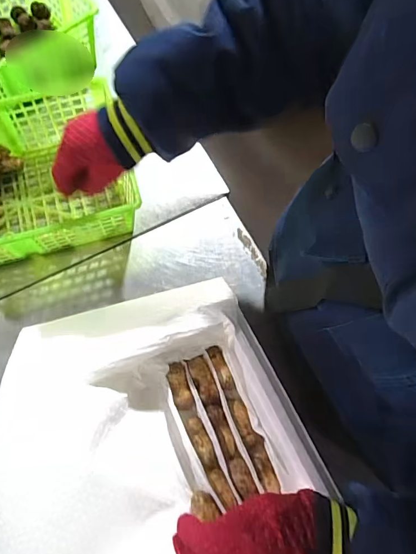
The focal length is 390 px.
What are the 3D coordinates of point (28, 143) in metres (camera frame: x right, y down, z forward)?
(-0.289, -0.211, 0.575)

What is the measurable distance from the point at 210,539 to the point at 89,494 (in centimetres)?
11.8

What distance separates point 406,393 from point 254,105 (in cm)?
28.4

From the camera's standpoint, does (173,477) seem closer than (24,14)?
Yes

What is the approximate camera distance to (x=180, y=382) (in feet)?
1.40

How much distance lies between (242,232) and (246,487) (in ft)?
1.12

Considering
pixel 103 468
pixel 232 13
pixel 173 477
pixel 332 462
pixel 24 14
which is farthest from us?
pixel 24 14

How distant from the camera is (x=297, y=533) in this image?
0.31 m

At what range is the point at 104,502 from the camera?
35.2 centimetres

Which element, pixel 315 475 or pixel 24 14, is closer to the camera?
pixel 315 475

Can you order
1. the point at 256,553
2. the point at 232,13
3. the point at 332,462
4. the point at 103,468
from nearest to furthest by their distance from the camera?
1. the point at 256,553
2. the point at 232,13
3. the point at 103,468
4. the point at 332,462

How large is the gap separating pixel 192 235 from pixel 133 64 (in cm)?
27.9

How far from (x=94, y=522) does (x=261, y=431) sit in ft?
0.60

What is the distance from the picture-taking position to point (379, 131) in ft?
0.63

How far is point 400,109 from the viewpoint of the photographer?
0.18 meters

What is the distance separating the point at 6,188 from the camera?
1.868 feet

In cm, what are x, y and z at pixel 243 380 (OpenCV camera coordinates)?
(3.2, 11.2, 42.4)

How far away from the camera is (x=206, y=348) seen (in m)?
0.44

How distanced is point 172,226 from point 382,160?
41.7 cm

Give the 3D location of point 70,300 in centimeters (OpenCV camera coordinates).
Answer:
(-20.2, 3.5, 52.8)

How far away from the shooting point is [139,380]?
0.42 metres

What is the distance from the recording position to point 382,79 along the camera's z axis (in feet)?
0.60

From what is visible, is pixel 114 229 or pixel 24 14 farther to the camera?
pixel 24 14
